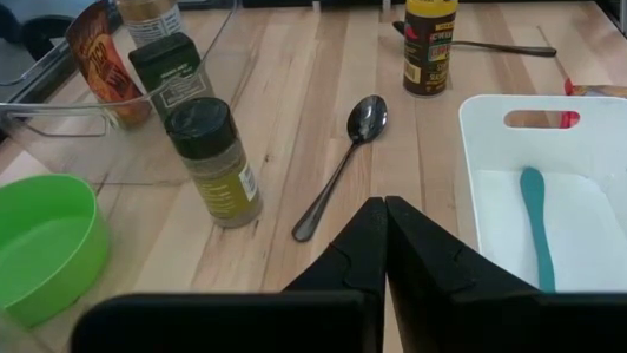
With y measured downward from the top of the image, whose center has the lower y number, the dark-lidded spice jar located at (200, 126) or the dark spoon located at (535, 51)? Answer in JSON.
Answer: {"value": "the dark spoon"}
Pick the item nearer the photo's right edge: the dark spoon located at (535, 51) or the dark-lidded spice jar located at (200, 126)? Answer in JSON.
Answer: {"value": "the dark spoon"}
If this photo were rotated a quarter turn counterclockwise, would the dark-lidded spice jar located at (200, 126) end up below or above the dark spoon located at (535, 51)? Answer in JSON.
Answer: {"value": "below"}
